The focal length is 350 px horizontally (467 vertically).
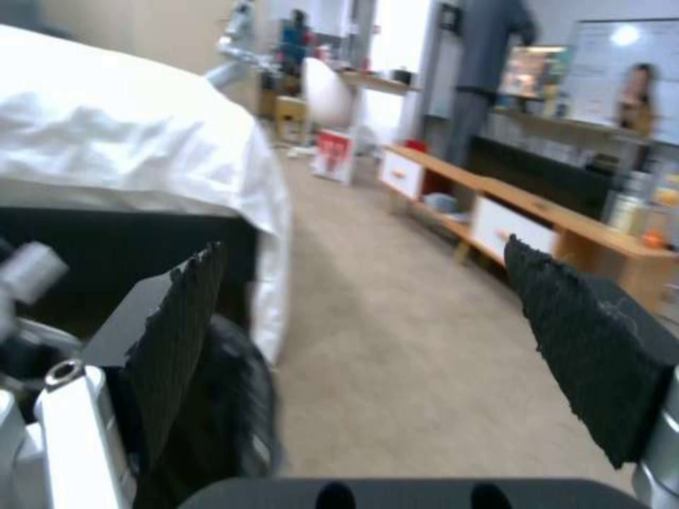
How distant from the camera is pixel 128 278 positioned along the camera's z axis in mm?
873

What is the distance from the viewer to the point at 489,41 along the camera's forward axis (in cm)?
257.0

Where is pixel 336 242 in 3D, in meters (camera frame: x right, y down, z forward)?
(-0.020, -0.053, 1.915)

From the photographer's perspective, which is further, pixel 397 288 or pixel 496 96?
pixel 496 96

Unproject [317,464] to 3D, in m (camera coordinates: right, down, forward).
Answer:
(-0.051, 0.363, 0.791)

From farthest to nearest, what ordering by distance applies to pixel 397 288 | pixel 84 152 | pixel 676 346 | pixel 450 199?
pixel 450 199
pixel 397 288
pixel 84 152
pixel 676 346

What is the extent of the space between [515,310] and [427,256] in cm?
53.5

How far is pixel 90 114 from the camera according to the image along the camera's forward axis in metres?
0.727

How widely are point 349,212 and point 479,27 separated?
57.36 inches

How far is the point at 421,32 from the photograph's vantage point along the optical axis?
3.995m

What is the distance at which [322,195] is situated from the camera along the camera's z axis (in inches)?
103.66

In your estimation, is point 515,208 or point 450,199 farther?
point 450,199

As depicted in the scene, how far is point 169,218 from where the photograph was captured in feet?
2.783

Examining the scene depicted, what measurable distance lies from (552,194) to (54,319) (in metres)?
1.992

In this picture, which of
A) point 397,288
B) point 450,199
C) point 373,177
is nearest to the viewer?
point 397,288

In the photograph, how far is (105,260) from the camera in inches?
32.87

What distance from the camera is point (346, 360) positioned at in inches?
43.75

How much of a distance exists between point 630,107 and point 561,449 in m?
2.500

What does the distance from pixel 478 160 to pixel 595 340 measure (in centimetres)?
228.7

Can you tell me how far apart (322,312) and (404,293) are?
44.6 centimetres

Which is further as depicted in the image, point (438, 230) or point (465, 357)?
point (438, 230)

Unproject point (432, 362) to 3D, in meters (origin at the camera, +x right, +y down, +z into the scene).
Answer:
(0.321, 0.280, 1.189)

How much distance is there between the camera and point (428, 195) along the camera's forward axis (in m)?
2.213
